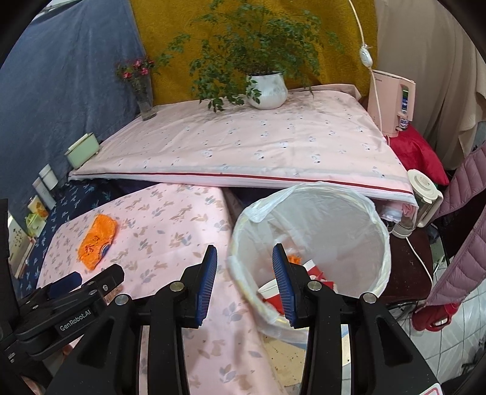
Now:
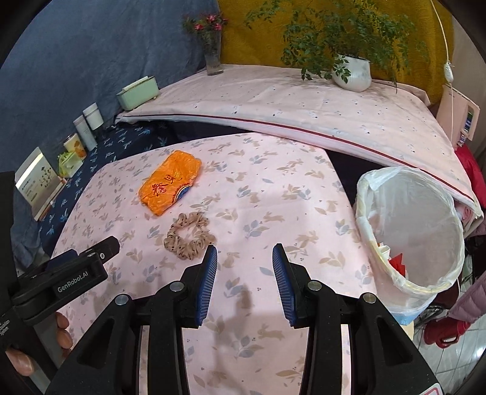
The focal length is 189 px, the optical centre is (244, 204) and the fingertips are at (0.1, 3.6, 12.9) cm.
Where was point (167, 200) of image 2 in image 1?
[95, 258]
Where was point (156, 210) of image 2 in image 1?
[89, 266]
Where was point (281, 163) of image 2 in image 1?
[174, 212]
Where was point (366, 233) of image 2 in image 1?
[233, 272]
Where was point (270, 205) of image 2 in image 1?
[160, 254]
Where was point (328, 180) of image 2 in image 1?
[211, 222]
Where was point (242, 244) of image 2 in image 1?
[138, 290]
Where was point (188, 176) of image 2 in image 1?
[107, 236]
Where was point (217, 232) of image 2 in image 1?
[124, 281]
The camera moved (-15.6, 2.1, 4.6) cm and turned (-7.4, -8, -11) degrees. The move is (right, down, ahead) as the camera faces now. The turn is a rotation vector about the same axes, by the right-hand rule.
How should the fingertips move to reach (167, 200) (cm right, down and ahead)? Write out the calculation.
In image 1: (95, 258)
Lens distortion: too large to triangulate
Estimated depth ≈ 30.4 cm
Right of the camera ≈ -13.0 cm
Down from the camera ≈ -0.6 cm
From the fingertips = (right, down, depth) - fingertips = (-13.0, -0.6, 30.4) - (0.1, 3.6, 12.9) = (-13.1, -4.2, 17.5) cm
If I closed now, would that point be between the fingertips? no
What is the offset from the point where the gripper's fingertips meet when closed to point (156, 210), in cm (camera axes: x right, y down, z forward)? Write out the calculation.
In image 1: (89, 266)
Lens distortion: too large to triangulate
Estimated depth ≈ 29.6 cm
Right of the camera ≈ -14.9 cm
Down from the camera ≈ 1.0 cm
From the fingertips = (right, down, depth) - fingertips = (-14.9, 1.0, 29.6) - (0.1, 3.6, 12.9) = (-15.0, -2.6, 16.7) cm
If I closed now, would that point be between the fingertips? no
